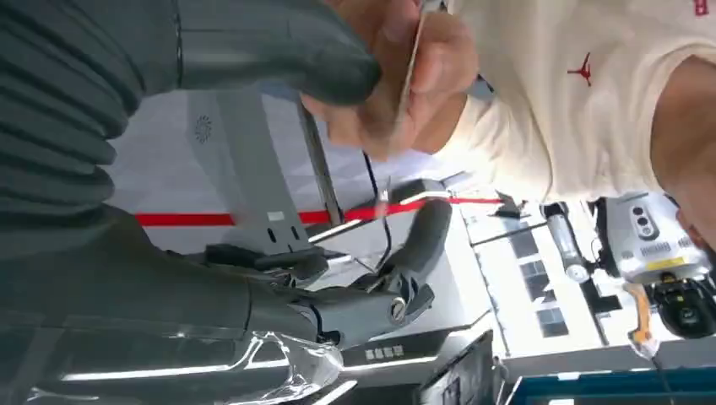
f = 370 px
> What's the distance from my viewpoint to pixel 279,259?
1029 millimetres.
> How far off is pixel 291,245 from whoever took this picture?
1084 millimetres.
> Can you measure pixel 273,176 to pixel 268,252?
232 millimetres.
> I want to know how far pixel 301,242 is from the camera.
1112 millimetres.
> For this image, determine the depth of pixel 268,252.
1019 millimetres.
